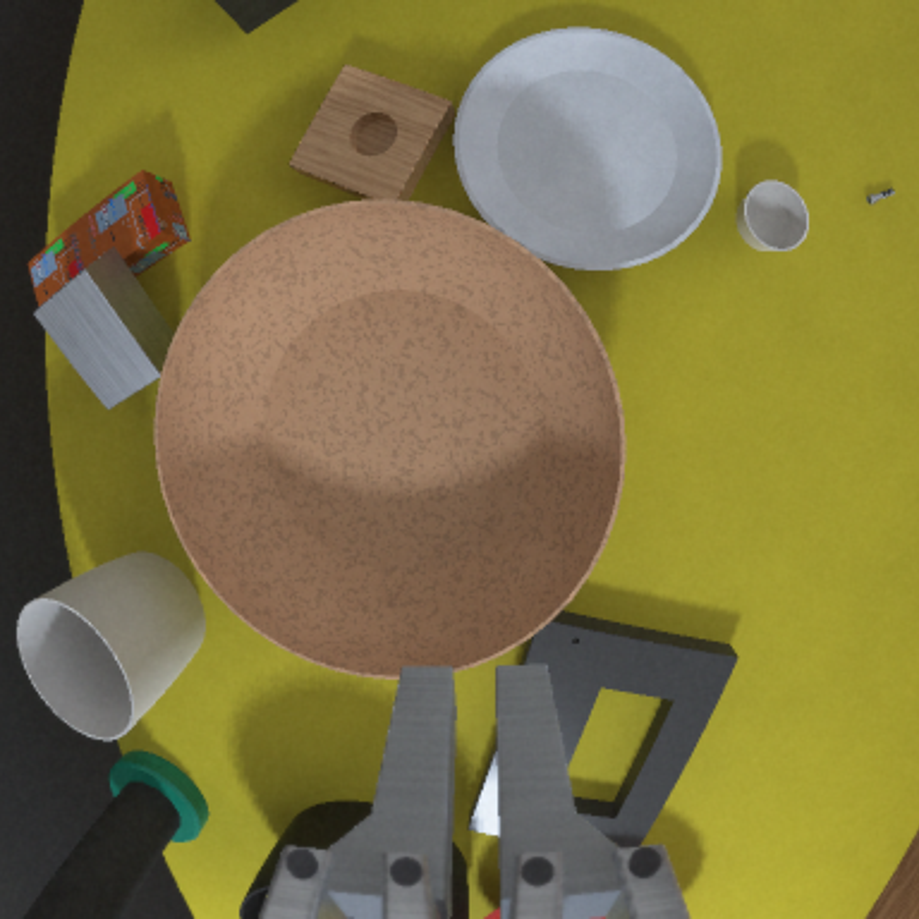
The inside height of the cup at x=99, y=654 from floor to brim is 8.9 cm.
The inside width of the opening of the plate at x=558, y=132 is 13.1 cm.
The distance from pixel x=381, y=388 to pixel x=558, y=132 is 16.3 cm.
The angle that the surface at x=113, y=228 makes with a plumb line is 90 degrees.
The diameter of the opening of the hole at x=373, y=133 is 2.5 cm.
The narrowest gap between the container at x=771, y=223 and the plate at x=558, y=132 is 1.5 cm.
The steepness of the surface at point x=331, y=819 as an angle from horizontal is 84 degrees.
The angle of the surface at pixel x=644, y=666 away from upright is 90 degrees.
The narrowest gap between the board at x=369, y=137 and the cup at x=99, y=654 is 24.6 cm.
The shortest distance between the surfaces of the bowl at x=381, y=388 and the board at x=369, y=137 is 2.2 cm.
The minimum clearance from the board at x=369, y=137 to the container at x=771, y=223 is 15.6 cm.
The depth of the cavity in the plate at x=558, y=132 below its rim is 1.3 cm.
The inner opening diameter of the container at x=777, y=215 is 3.5 cm.
